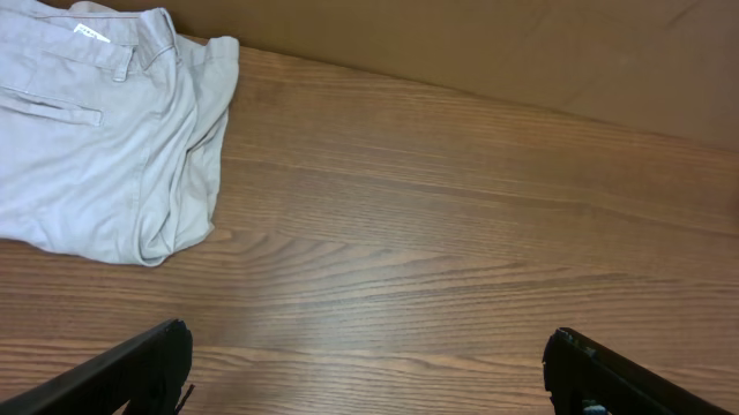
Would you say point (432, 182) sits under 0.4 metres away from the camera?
Nope
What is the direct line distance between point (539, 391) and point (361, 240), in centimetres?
Close to 28.4 centimetres.
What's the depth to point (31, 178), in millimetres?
Point (31, 178) sits about 352 millimetres away.
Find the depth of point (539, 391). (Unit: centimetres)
That's 45.3 centimetres.
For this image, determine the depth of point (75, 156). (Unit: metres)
Around 0.368 metres.
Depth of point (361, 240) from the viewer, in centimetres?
Around 45.7 centimetres.
